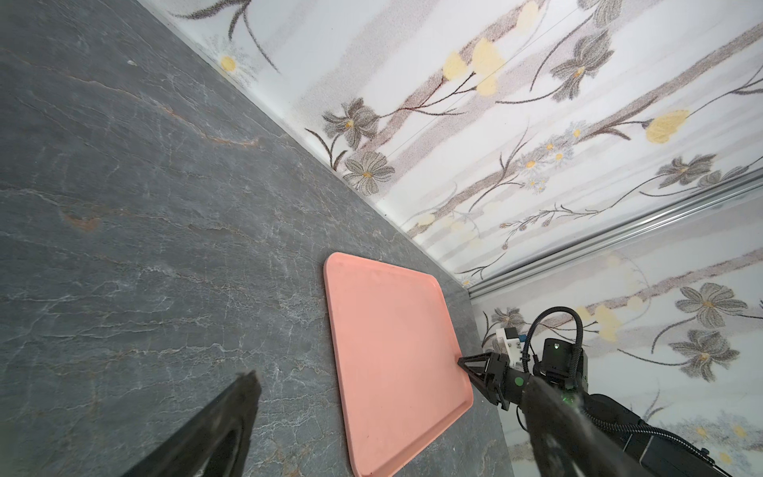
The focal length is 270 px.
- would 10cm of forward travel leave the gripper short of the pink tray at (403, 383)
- yes
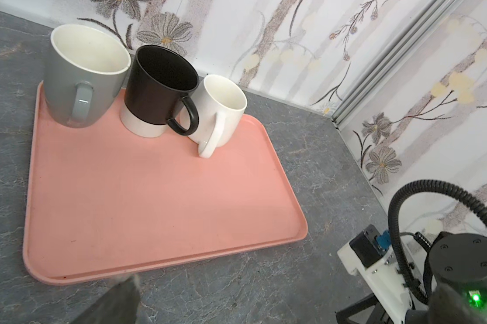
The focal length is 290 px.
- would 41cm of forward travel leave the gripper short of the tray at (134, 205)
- no
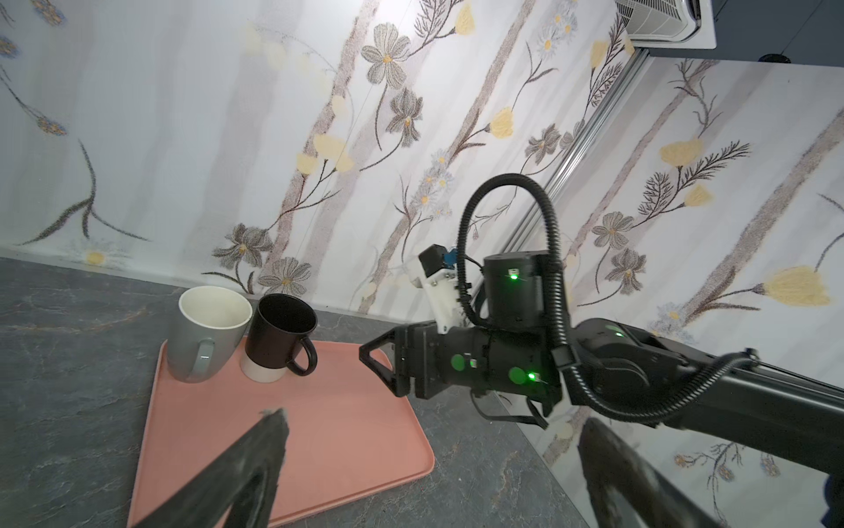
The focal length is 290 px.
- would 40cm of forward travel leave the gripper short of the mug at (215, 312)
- no
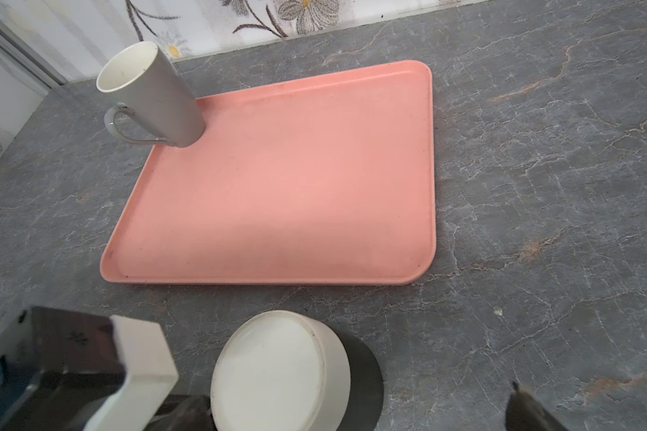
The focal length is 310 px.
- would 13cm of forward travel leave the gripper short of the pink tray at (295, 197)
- yes
